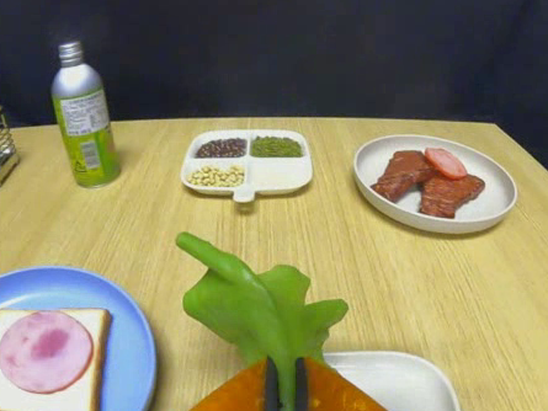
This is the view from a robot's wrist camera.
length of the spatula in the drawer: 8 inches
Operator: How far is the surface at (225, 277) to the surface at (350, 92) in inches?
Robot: about 23.7 in
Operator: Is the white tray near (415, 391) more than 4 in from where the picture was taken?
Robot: yep
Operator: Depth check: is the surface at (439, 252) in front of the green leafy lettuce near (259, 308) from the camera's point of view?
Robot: nope
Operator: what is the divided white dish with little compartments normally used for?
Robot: it's for keeping small portions of different foods apart.
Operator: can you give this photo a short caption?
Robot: gripper holding a lettuce leaf over a wooden table
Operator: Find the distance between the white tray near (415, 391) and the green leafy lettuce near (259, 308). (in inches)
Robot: about 6.1 in
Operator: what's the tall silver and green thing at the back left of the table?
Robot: a metal bottle with a screw cap
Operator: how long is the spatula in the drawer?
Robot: 8 inches
